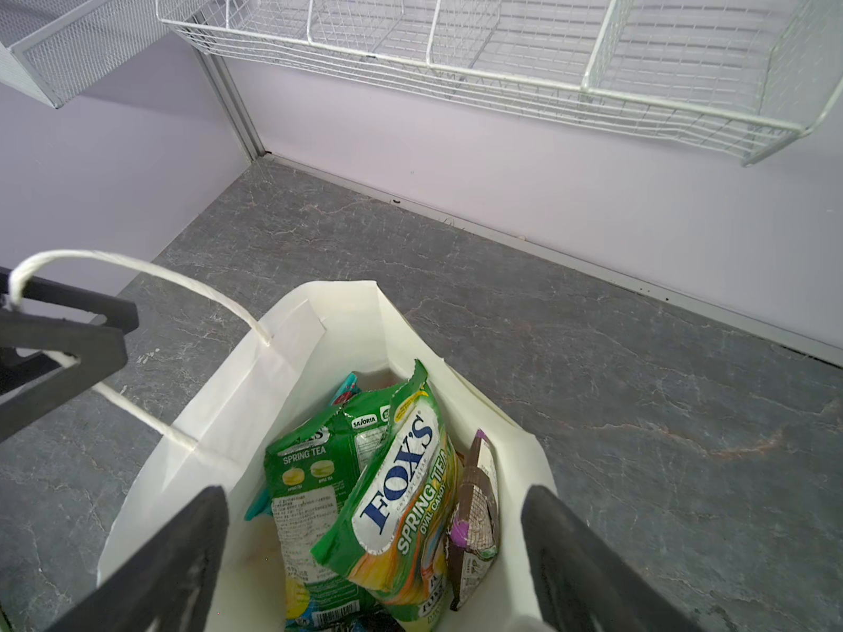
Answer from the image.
lateral correction for the brown-purple packet at [477, 509]:
right
L/R offset from the gripper to the paper bag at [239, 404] (mm; positive means right):
-75
sideways move to the green Spring Tea packet at [316, 475] (mm; use signs: + is right):
-40
range to the teal packet at [347, 383] from gripper tips (mm):
205
